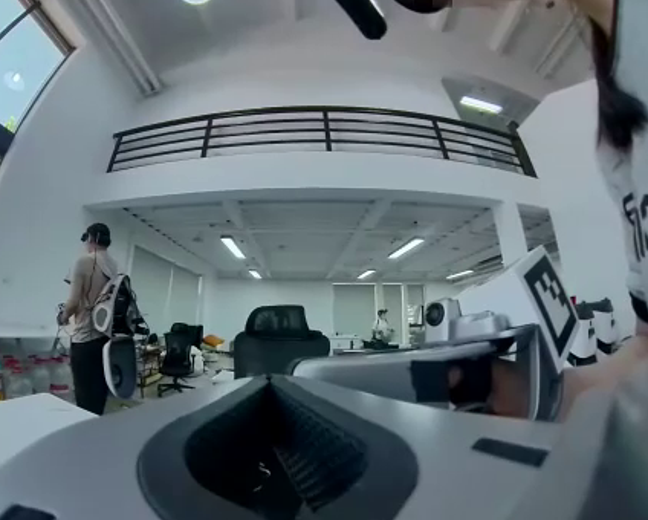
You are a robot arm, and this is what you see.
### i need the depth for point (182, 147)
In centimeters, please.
Depth: 230.5 centimeters.

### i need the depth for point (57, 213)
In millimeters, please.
I'd estimate 1443 millimeters.

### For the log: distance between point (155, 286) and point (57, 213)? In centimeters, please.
About 232.4 centimeters, straight-line.

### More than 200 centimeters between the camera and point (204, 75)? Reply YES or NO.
YES.

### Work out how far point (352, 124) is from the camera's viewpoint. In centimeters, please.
Its depth is about 254.7 centimeters.

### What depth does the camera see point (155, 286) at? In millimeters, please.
The camera is 3498 millimeters from point (155, 286).

